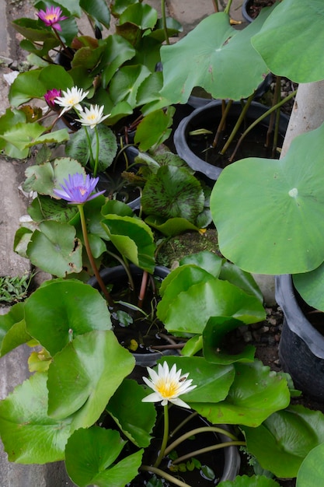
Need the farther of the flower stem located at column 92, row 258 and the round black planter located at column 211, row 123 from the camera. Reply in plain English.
Measured from the camera, the farther of the flower stem located at column 92, row 258 and the round black planter located at column 211, row 123 is the round black planter.
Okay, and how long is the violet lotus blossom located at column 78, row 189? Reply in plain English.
The overall length of the violet lotus blossom located at column 78, row 189 works out to 0.4 ft.
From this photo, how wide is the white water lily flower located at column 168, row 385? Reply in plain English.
To grasp the white water lily flower located at column 168, row 385, the gripper must open about 0.3 ft.
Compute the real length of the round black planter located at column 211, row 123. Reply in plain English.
The estimate for the length of the round black planter located at column 211, row 123 is 1.1 ft.
